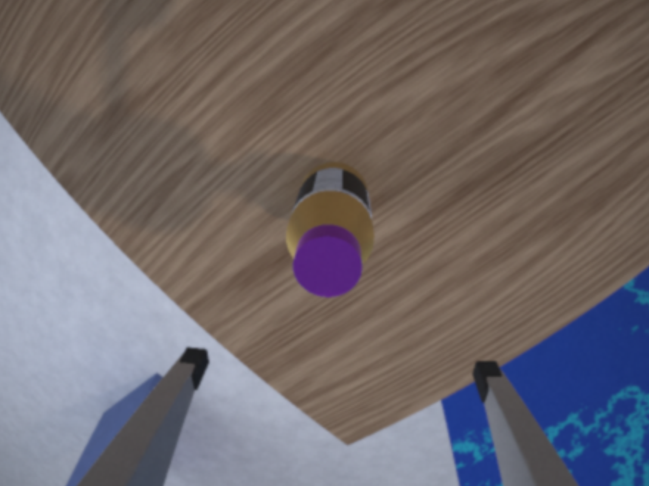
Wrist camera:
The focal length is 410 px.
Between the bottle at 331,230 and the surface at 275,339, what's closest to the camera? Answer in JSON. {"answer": "bottle at 331,230"}
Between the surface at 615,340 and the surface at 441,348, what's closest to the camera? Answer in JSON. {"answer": "surface at 441,348"}
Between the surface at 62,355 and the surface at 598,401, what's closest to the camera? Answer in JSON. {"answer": "surface at 598,401"}
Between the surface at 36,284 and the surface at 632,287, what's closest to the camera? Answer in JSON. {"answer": "surface at 632,287"}
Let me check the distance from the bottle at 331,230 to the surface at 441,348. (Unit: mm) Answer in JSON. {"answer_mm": 189}
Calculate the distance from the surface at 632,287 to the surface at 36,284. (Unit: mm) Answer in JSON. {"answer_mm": 1682}
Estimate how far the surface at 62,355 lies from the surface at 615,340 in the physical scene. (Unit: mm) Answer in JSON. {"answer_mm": 1725}
